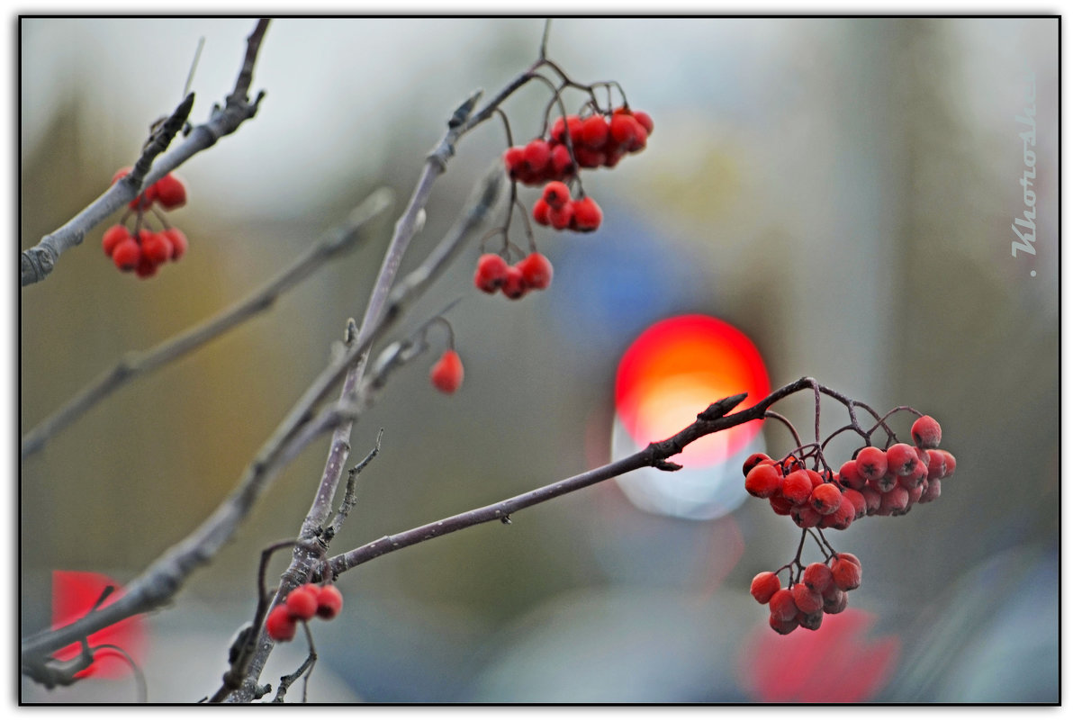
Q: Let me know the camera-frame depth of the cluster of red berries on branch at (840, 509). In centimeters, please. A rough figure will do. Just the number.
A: 37
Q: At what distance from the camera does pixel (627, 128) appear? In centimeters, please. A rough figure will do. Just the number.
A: 42
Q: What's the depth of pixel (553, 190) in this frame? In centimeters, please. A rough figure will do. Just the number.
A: 42
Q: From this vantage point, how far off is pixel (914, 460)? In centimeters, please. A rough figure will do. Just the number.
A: 38
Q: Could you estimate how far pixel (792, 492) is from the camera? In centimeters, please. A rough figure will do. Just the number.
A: 37
